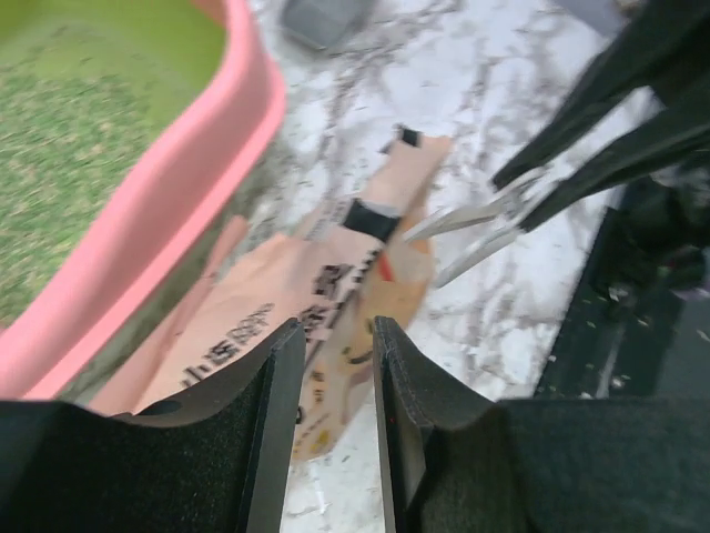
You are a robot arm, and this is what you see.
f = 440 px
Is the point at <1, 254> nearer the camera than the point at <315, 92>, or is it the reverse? The point at <1, 254>.
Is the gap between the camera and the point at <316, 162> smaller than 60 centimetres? Yes.
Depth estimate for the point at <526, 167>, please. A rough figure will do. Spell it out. Seventeen centimetres.
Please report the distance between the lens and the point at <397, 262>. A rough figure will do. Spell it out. Thirty centimetres.
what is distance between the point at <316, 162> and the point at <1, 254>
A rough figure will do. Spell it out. Twenty-seven centimetres.
